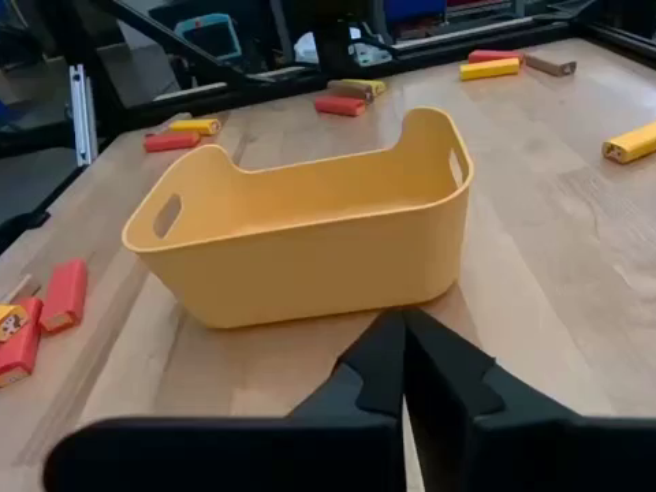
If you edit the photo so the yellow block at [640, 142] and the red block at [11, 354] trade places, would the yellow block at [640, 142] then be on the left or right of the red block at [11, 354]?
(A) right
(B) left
(B)
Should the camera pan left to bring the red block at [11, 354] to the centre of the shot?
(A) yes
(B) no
(A)
